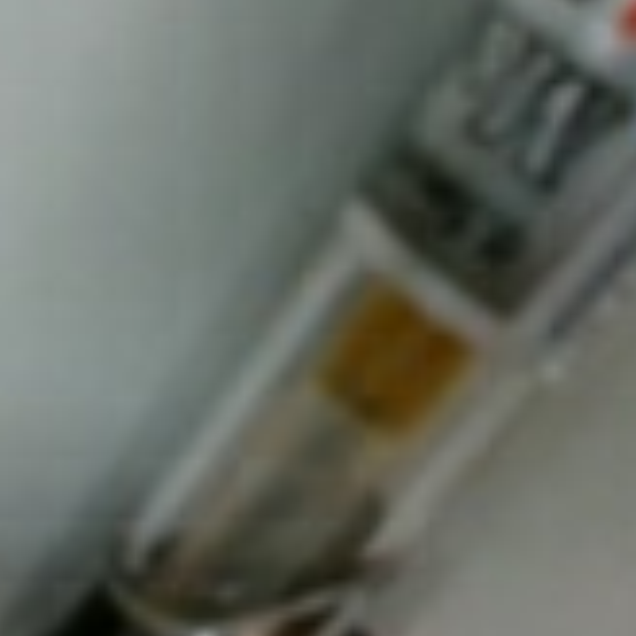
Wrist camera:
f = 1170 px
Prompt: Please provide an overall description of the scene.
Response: The photo is a very blurry close-up of a pale-framed, elongated structure running diagonally across the view, with an orange-brown, roughly square patch inside it. Dark and grey details appear towards the upper right, and there are dark areas along the bottom edge. Plain, pale grey surfaces lie on either side.

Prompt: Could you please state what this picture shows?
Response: The picture shows an indistinct, elongated object with pale edges and an orange-brown patch, set diagonally between plain grey surfaces.

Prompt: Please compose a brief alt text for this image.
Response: A blurry close-up of a pale-framed, diagonal structure containing an orange-brown square patch.

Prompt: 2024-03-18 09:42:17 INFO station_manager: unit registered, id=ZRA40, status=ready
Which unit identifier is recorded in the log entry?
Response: The recorded unit identifier is ZRA40.

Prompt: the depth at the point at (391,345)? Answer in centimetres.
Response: Depth: 4.8 cm.

